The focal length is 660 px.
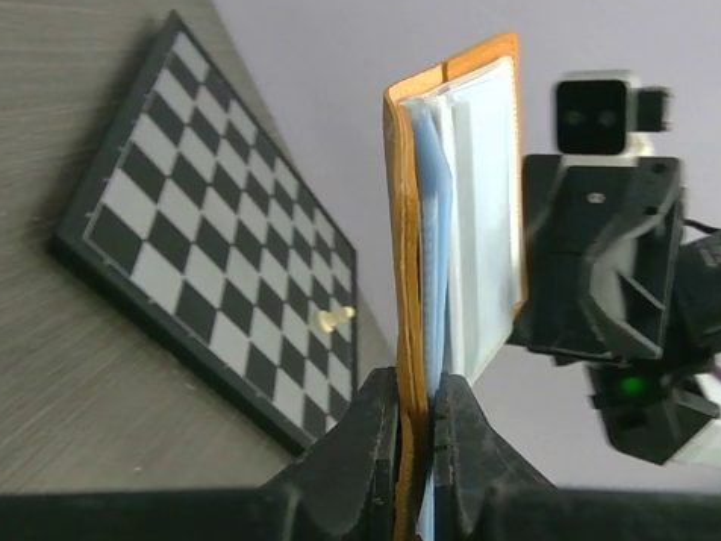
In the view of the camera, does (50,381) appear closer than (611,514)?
No

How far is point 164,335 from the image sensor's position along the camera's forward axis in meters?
0.414

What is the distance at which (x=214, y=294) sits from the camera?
1.540 ft

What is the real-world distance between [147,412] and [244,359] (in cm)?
9.1

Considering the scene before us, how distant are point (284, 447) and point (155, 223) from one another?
19.2 cm

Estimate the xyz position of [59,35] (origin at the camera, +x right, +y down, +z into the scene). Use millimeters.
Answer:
(-201, -158, 469)

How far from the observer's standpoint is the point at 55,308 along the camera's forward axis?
0.365 m

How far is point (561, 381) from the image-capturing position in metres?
0.819

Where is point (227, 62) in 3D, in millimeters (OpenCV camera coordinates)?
(-137, -218, 714)

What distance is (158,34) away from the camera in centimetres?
55.3

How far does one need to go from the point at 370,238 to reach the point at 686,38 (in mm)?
415

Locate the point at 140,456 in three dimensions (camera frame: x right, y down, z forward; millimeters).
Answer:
(-122, 104, 373)

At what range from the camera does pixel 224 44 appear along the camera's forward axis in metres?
0.728

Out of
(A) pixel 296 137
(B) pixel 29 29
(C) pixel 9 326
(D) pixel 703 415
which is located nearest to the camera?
(C) pixel 9 326

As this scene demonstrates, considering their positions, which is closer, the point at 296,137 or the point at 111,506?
the point at 111,506

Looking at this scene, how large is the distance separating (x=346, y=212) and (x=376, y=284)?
0.313 feet

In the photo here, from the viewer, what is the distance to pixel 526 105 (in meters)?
0.726

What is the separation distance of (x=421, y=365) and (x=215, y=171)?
0.454 meters

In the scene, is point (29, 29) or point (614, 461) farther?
point (614, 461)

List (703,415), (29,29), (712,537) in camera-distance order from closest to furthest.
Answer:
(712,537) < (703,415) < (29,29)

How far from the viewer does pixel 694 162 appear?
70.8 cm

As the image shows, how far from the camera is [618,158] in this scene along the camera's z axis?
1.117ft

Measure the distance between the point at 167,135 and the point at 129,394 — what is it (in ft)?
0.672
